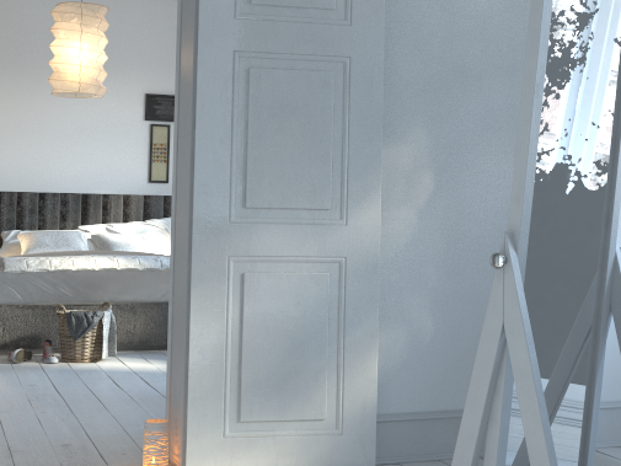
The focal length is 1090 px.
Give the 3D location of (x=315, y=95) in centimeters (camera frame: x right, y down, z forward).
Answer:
(2, -49, 387)

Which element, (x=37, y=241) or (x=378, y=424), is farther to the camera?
(x=37, y=241)

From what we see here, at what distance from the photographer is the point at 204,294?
12.5 feet

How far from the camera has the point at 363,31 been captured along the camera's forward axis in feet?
12.8

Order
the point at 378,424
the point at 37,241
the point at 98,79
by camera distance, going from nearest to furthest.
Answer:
1. the point at 378,424
2. the point at 98,79
3. the point at 37,241

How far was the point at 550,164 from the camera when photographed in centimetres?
199

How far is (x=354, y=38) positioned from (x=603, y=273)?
1857 millimetres

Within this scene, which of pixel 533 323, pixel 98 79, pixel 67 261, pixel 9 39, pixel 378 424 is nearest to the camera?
pixel 533 323

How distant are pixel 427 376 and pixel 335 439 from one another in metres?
0.49

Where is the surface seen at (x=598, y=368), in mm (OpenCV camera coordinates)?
(606, 285, 2283)

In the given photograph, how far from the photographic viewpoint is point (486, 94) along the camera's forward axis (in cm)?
424

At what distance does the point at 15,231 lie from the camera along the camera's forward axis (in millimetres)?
8862

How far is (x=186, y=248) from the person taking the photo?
154 inches

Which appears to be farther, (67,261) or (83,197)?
(83,197)

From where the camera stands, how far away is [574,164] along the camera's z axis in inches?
82.0

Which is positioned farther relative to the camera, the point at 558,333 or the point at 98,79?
the point at 98,79

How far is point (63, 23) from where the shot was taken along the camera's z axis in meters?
6.37

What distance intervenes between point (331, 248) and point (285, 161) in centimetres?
35

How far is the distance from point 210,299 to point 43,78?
5.84 metres

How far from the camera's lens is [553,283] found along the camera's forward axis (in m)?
2.07

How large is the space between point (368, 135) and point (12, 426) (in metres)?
2.06

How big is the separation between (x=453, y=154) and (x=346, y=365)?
930 millimetres

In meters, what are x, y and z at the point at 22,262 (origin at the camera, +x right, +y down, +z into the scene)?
(-1.81, 0.18, 7.07)
